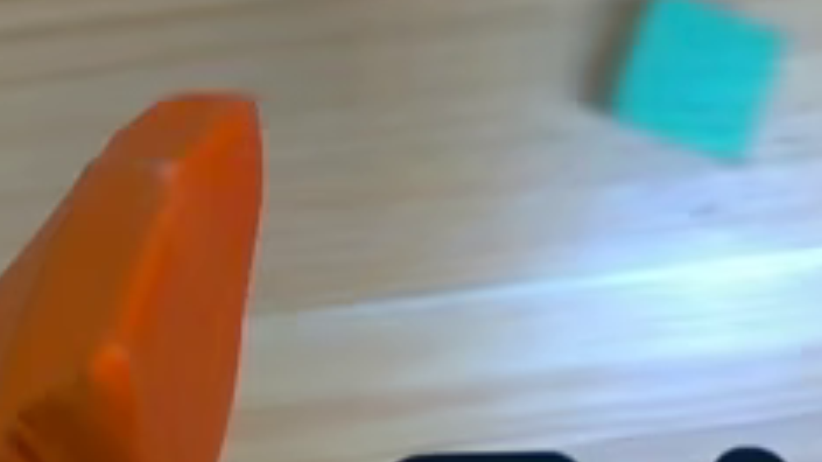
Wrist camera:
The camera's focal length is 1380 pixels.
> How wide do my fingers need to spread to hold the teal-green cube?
Best guess: 4.2 centimetres.
